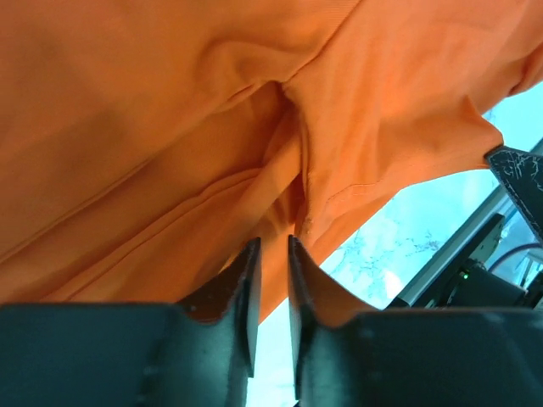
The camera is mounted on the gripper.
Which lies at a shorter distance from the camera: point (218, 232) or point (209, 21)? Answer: point (209, 21)
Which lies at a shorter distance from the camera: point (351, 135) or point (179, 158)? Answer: point (179, 158)
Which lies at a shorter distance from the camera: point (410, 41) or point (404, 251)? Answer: point (410, 41)
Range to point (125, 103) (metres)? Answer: 0.090 metres
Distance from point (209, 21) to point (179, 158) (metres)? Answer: 0.042 metres
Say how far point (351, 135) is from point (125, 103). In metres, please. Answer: 0.086 metres
